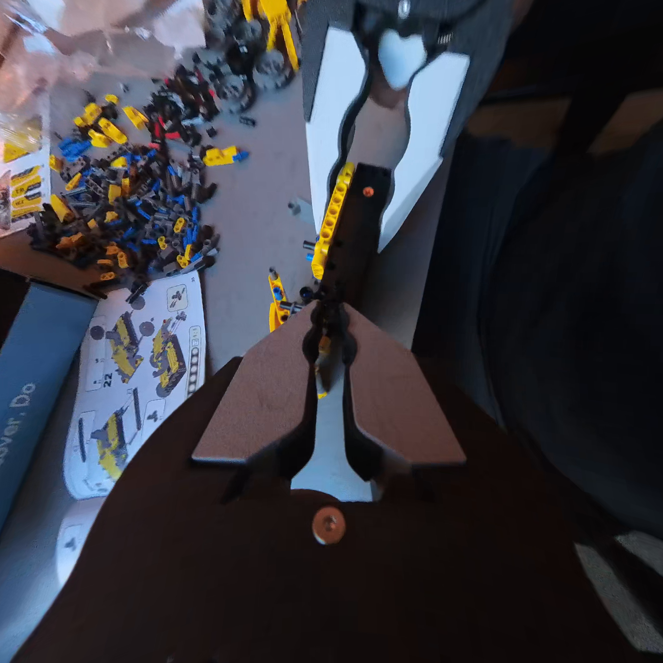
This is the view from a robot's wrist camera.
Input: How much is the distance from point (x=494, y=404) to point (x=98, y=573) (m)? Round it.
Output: 0.31 m
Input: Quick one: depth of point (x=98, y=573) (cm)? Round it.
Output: 5 cm
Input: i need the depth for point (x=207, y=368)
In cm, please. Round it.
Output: 24 cm
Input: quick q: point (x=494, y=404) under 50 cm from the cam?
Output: yes
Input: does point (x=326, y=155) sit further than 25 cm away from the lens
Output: no
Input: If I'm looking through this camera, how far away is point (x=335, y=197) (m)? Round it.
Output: 0.17 m
